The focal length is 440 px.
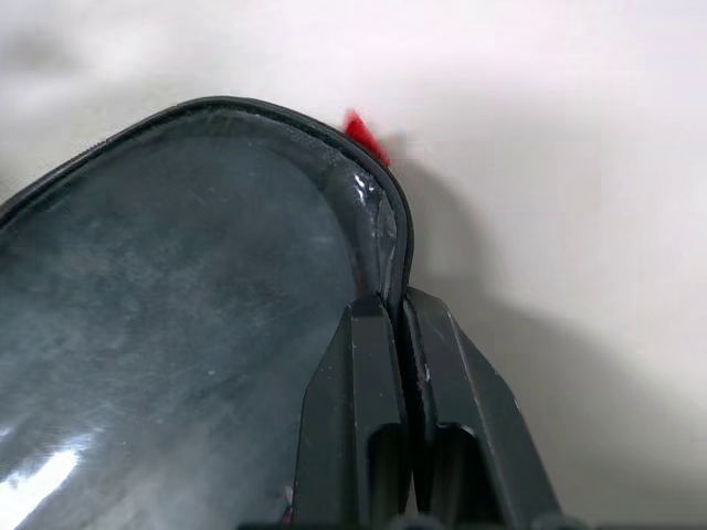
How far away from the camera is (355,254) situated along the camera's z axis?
105 mm

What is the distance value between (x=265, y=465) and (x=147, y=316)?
0.180 feet

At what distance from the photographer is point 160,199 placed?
0.453 ft

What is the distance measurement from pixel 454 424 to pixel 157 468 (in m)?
0.08

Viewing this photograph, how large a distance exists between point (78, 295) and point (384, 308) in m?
0.10

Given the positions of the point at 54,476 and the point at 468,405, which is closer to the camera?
the point at 468,405

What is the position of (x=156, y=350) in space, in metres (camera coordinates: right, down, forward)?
(-0.051, 0.023, 0.115)

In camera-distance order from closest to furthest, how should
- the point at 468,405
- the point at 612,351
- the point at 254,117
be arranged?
the point at 468,405 < the point at 612,351 < the point at 254,117

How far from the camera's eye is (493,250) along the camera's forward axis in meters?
0.12

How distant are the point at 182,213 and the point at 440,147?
0.266 feet

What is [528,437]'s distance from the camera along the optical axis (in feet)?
0.20

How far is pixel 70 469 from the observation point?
0.11 meters

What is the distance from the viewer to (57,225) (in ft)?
0.49

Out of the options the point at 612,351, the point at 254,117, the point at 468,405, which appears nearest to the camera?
the point at 468,405

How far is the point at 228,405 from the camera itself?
102 mm

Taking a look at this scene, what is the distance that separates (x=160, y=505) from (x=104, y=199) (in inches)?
3.92

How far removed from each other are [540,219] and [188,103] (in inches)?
4.76

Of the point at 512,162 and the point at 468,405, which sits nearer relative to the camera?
the point at 468,405

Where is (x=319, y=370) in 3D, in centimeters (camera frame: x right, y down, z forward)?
(-0.4, 1.7, 6.9)

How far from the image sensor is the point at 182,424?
0.10m

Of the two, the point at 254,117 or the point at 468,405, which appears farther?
the point at 254,117

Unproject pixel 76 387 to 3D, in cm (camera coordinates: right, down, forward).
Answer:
(-7.4, 3.4, 11.9)

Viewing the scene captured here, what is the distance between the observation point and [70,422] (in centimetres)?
11.5
